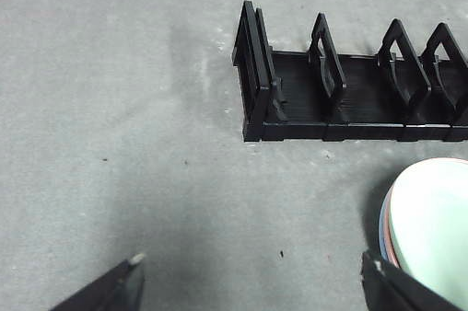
Q: In this frame, does nudging the gripper right put more distance between it and the mint-green plate located at (466, 226)? Return a boolean.
A: False
Q: Which side of the image would the black rack located at (319, 93) move toward on its way to the mint-green plate located at (466, 226), the left or the right?
A: Right.
Q: To get to the mint-green plate located at (466, 226), what vertical direction in the photo does the black rack located at (319, 93) need to move in?
A: Down.
